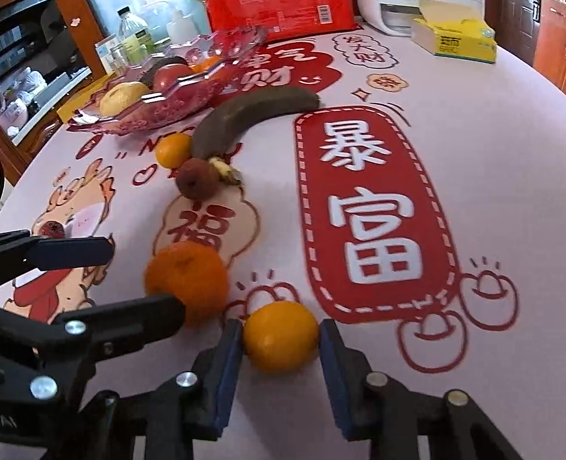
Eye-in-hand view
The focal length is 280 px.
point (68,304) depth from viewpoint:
17.0 cm
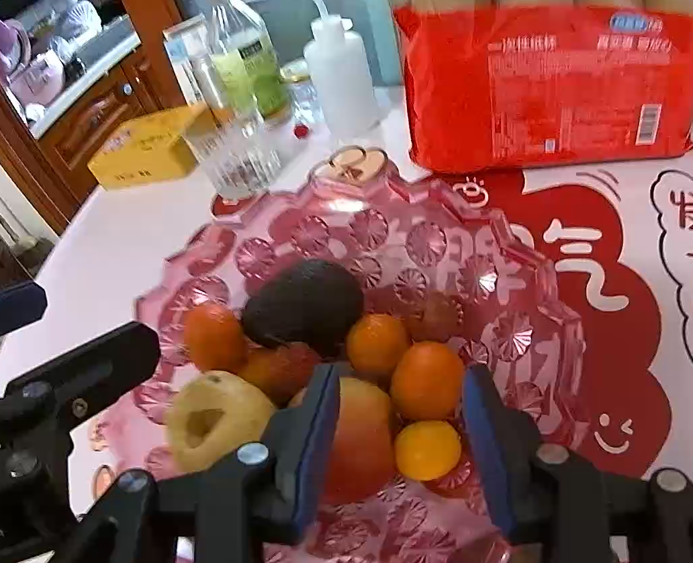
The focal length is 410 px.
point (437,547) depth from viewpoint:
15.5 cm
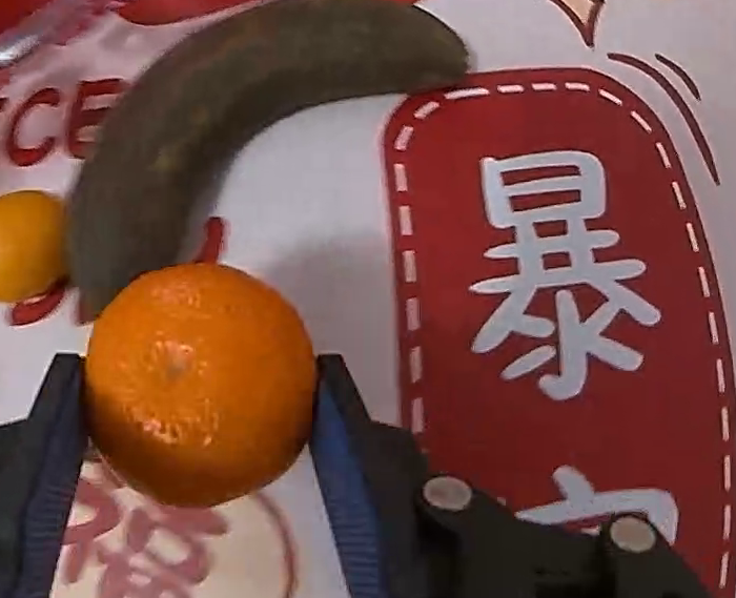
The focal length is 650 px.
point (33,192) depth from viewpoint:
16.1 cm
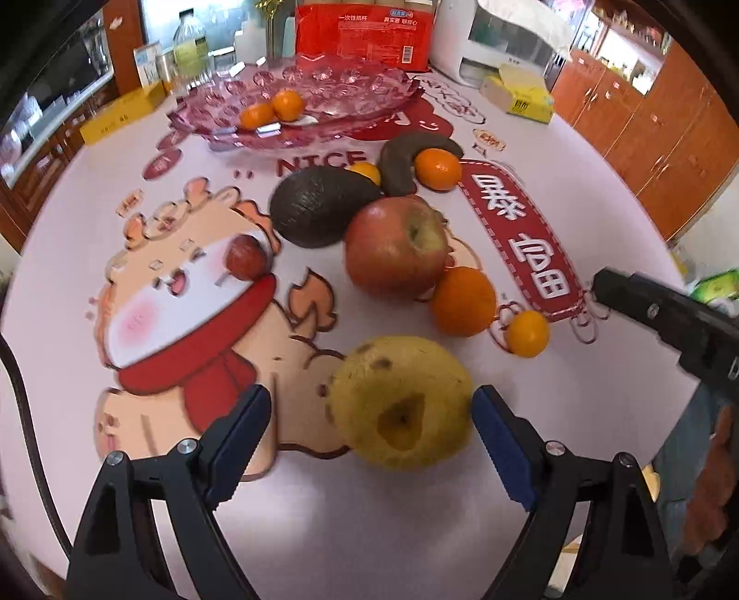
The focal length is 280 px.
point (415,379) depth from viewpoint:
11.4 cm
